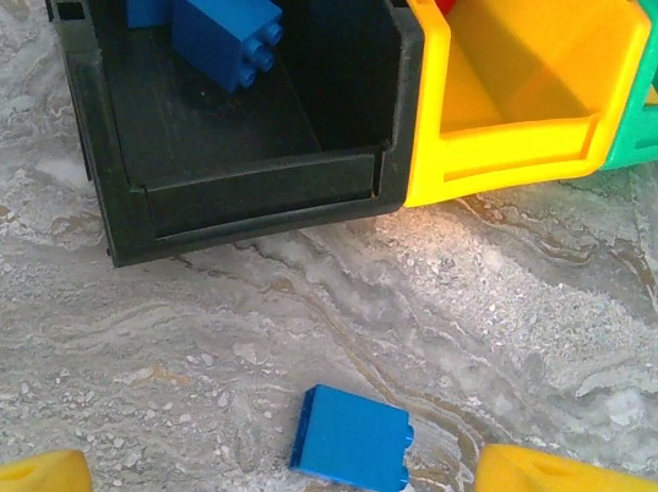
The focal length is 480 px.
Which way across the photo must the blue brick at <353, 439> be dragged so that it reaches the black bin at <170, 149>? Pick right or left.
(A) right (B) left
(B) left
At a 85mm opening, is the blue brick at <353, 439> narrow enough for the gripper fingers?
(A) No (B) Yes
(B) Yes
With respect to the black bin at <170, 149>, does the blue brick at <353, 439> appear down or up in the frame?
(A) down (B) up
(A) down
